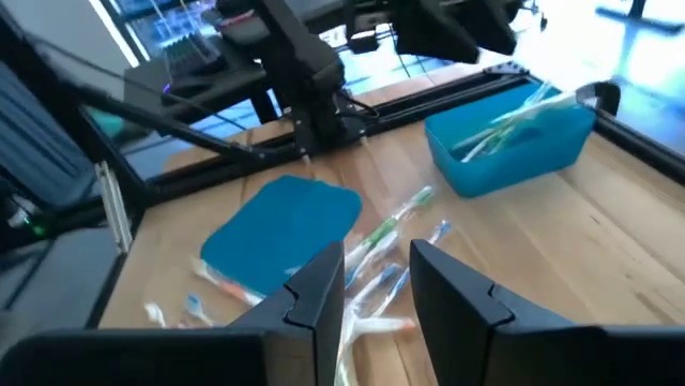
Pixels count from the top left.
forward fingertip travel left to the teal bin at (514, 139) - 341 mm
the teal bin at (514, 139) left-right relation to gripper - right
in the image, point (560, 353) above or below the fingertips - below
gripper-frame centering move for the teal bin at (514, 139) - right: 199 mm, down: 37 mm
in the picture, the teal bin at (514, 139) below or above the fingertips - above
